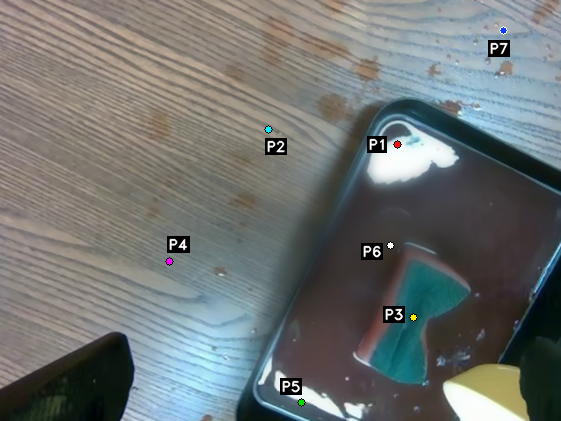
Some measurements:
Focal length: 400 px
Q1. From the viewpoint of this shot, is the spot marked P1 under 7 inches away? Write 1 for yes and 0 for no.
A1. 0

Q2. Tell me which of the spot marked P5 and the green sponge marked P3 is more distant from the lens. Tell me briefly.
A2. The spot marked P5 is farther.

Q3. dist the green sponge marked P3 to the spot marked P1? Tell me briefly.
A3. Around 5.0 inches.

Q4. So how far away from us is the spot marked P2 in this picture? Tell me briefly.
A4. It's 11.9 inches away.

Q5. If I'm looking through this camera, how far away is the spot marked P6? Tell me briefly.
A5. Estimated at 11.9 inches.

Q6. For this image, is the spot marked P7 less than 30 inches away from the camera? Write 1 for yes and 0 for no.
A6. 1

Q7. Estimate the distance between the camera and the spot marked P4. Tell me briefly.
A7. It's roughly 12.9 inches from the lens.

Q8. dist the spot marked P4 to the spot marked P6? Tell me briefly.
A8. Looks like 6.8 inches.

